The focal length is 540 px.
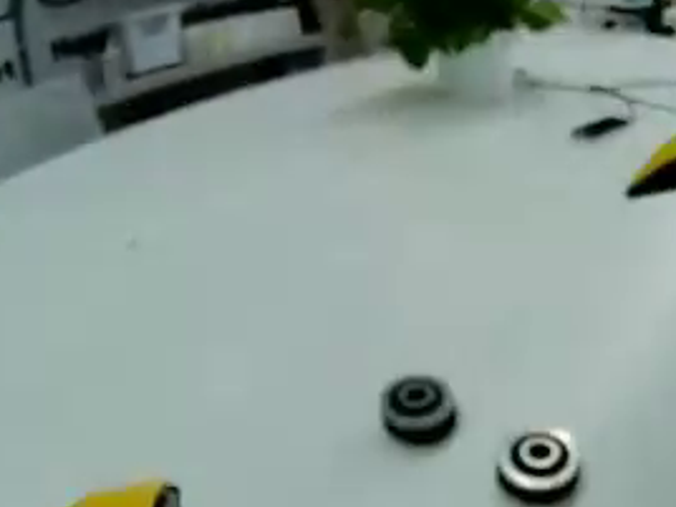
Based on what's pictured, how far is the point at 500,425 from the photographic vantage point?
0.290m

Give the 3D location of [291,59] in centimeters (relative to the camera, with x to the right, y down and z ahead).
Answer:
(-29.4, -107.3, 286.9)

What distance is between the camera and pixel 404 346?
36.7 centimetres

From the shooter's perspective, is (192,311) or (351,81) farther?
(351,81)

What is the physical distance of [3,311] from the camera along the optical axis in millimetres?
494

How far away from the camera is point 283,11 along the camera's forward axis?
2638 millimetres

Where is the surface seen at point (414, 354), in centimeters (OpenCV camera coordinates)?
(5.1, 6.9, 35.9)

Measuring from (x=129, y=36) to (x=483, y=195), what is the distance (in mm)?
2111

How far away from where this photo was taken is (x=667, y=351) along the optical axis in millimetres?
307

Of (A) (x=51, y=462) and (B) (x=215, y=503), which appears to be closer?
(B) (x=215, y=503)

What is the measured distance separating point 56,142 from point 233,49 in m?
1.556

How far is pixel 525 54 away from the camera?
128.9 cm

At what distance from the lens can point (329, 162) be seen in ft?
2.355

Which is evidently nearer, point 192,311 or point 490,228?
point 192,311

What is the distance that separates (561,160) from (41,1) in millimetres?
2515

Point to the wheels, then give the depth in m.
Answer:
(419, 409), 0.289 m

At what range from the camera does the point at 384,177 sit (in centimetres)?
63.8

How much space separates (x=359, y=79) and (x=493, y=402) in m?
1.006
